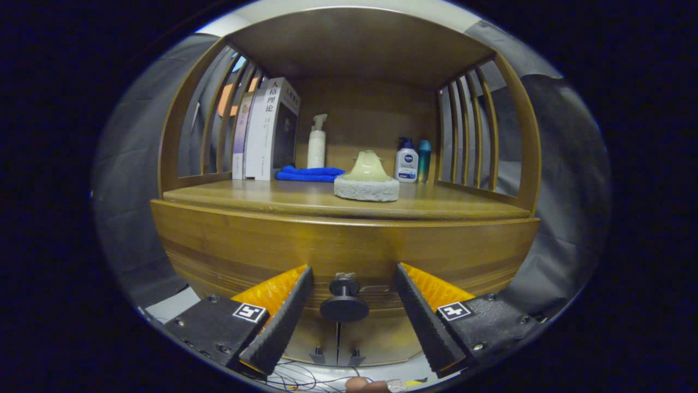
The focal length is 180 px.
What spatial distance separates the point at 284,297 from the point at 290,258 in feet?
0.16

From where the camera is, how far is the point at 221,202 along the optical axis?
5.32 inches

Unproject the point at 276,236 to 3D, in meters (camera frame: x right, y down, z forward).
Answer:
(-0.063, 0.034, 0.129)

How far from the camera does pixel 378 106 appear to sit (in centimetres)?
45.0

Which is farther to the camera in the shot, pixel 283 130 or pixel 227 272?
pixel 283 130

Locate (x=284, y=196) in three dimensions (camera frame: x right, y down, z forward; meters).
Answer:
(-0.073, -0.003, 0.175)

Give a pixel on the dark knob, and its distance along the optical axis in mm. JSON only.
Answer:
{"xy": [344, 301], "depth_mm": 96}

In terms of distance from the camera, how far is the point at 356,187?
6.95 inches

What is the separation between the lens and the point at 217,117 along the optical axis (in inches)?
27.48

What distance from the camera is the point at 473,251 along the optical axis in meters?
0.14

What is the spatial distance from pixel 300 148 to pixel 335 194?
1.117ft

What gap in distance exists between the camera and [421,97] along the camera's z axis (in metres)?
0.44

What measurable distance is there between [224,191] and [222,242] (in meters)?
0.09

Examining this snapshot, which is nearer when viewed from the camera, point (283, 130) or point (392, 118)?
point (283, 130)

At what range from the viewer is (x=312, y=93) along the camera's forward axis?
43.3 cm

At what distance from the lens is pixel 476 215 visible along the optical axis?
5.70 inches

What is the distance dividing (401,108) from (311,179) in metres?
0.37

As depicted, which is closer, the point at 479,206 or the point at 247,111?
the point at 479,206
